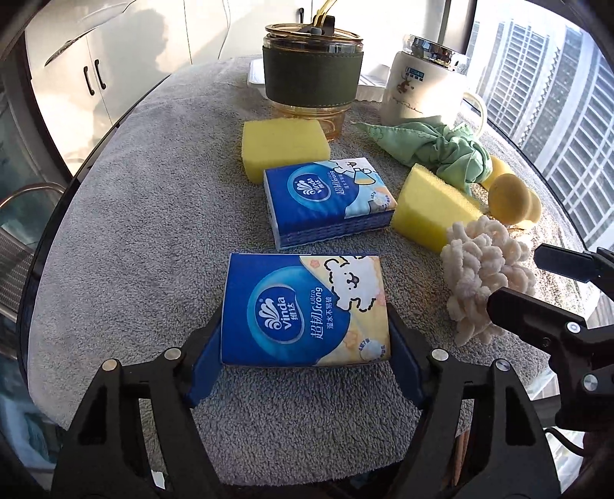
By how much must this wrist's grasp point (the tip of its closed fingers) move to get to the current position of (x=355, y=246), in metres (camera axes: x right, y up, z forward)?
(0.033, 0.034, 0.017)

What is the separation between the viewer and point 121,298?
0.12m

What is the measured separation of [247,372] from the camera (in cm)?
10.3

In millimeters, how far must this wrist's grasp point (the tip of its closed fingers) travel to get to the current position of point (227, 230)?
71

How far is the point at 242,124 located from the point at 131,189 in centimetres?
13.5

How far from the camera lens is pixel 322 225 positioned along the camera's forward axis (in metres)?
0.13

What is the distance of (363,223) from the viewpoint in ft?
0.46

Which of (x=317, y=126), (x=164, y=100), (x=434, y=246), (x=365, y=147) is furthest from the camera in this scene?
(x=164, y=100)

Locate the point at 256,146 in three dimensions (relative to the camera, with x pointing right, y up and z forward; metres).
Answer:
(-0.036, 0.073, 0.163)

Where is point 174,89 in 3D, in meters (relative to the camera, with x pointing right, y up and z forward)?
(-0.255, 0.305, 0.337)

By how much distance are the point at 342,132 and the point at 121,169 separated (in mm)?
247

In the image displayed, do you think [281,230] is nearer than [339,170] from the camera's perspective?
Yes

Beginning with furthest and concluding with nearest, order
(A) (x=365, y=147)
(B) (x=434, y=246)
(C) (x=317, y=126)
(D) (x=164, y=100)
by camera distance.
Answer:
(D) (x=164, y=100) > (A) (x=365, y=147) > (C) (x=317, y=126) > (B) (x=434, y=246)

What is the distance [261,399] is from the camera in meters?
0.10

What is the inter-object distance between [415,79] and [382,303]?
0.21 m

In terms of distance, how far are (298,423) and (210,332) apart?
0.06 metres

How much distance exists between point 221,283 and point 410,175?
14.5 cm

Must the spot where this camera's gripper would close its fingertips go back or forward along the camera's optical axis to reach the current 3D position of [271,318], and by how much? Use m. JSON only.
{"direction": "back", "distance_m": 0.037}

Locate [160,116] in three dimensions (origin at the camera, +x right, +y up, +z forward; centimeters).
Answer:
(-21.1, 19.0, 26.2)

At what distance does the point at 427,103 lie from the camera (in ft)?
0.59

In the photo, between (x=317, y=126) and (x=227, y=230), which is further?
(x=317, y=126)

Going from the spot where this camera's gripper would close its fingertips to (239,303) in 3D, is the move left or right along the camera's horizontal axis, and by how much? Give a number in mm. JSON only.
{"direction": "left", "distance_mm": 28}

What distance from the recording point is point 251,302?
0.318 feet

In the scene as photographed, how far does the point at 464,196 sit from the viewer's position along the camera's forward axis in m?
0.15

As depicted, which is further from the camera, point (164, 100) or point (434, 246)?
point (164, 100)

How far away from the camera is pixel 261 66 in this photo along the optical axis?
0.34 metres

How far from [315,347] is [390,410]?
5.8cm
